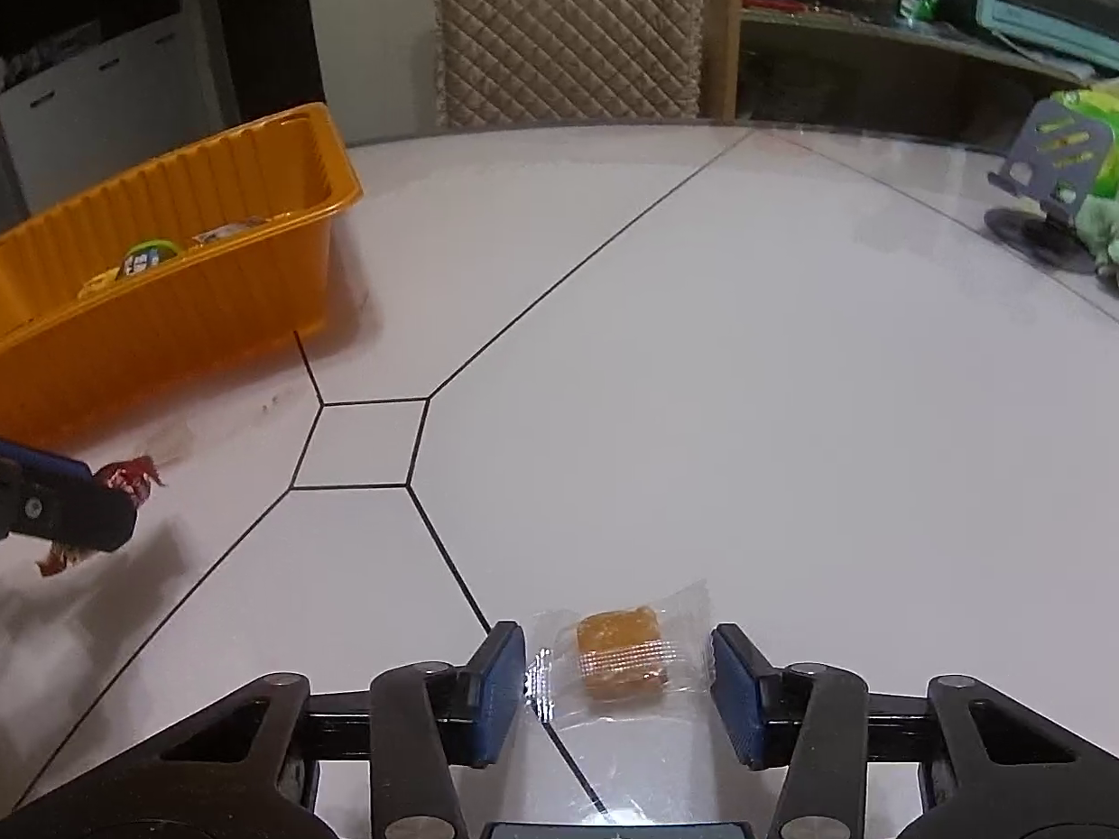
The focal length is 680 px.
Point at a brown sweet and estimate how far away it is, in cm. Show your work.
Pixel: (620, 649)
Endpoints: (615, 611), (627, 699)
Apparent span = sqrt((627 - 615)^2 + (699 - 611)^2) = 89 px
True span ≈ 2.3 cm
Distance from the camera = focal length * true span / apparent span = 680 * 2.3 / 89 = 17.6 cm
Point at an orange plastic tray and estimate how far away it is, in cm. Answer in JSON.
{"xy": [269, 278], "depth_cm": 25.0}
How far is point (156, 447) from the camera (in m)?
0.237
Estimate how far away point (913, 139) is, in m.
0.503
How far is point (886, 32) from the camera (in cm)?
74.9
